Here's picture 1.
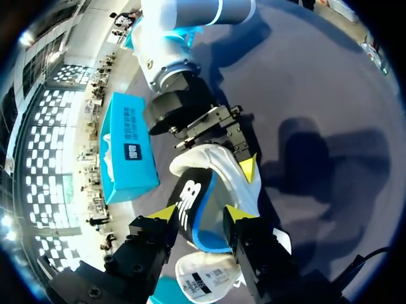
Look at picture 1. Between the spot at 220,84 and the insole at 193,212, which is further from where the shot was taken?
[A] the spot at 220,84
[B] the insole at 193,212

A

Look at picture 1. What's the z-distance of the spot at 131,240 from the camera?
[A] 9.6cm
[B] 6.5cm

B

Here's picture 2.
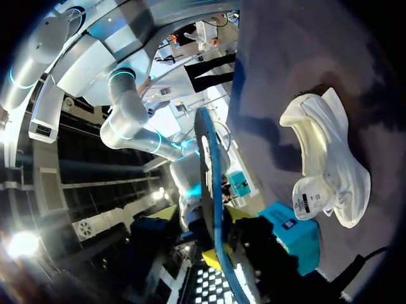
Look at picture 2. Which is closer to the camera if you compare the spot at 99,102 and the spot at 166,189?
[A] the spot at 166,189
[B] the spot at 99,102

B

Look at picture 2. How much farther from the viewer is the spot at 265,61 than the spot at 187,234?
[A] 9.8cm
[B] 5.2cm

B

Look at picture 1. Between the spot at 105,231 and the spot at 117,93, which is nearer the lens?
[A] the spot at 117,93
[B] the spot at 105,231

A

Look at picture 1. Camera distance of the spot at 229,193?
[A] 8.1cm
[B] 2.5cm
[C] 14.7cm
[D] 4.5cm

C

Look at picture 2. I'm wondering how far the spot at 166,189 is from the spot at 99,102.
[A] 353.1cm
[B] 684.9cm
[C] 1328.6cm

B

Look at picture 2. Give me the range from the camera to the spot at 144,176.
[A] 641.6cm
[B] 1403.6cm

A

